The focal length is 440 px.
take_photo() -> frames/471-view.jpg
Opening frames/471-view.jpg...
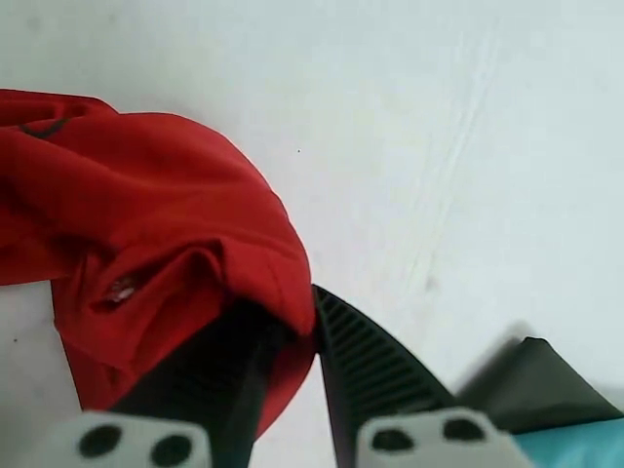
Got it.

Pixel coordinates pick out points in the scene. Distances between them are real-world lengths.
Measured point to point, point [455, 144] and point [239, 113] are 11.1 centimetres apart.
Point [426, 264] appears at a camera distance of 23.0 centimetres.
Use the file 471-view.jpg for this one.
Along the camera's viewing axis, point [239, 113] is 21.6 centimetres out.
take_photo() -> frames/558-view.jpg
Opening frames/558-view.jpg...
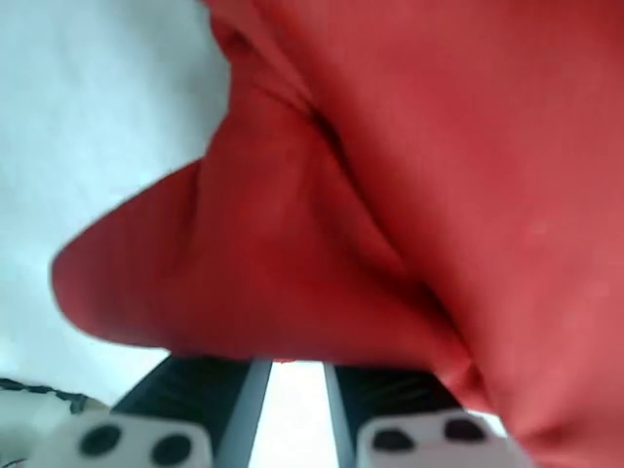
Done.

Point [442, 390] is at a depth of 8.8 centimetres.
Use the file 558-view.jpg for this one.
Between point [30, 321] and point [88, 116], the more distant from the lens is point [30, 321].
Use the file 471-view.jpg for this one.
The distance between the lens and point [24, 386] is 21.6 centimetres.
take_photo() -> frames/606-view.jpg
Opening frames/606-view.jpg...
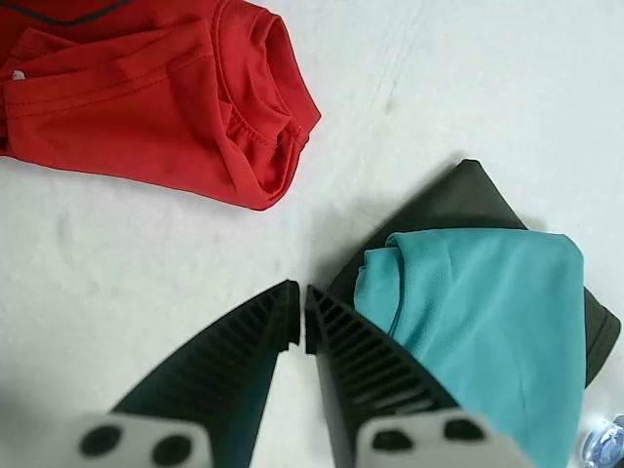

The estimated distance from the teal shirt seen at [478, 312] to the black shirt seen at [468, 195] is 7.3 centimetres.
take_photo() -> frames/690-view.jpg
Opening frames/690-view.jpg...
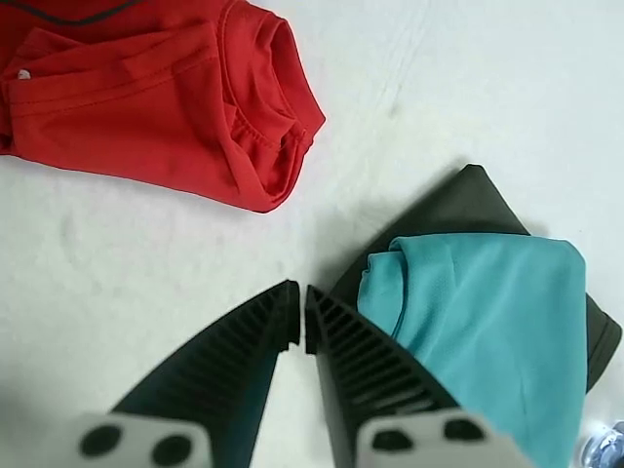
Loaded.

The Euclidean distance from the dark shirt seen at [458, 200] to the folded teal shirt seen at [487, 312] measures 7.0 centimetres.
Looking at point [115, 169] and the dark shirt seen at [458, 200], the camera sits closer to point [115, 169].
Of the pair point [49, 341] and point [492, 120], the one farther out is point [492, 120].
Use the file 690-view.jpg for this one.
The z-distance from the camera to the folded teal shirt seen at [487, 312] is 25.5 centimetres.
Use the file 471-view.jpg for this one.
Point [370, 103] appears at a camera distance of 22.2 centimetres.
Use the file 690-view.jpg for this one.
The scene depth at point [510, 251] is 26.1 centimetres.
